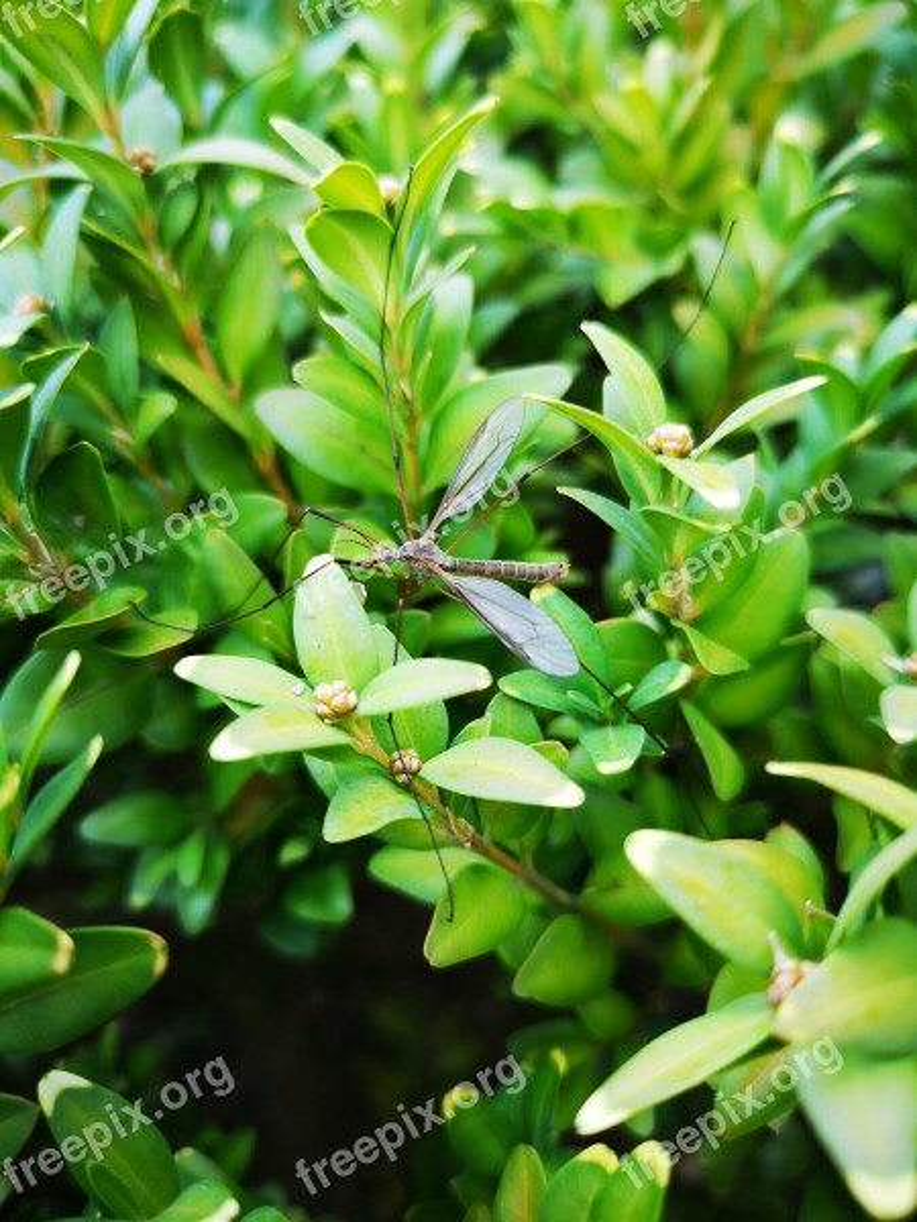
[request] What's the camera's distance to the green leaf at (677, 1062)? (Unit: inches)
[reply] 5.0 inches
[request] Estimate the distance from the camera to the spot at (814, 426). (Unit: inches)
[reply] 7.1 inches
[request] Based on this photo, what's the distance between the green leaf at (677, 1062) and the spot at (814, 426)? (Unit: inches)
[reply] 3.0 inches
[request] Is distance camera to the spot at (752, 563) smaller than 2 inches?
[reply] No
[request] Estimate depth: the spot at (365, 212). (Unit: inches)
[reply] 6.1 inches
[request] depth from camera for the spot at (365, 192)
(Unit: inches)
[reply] 6.2 inches
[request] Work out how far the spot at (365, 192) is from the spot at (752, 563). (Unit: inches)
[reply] 1.9 inches
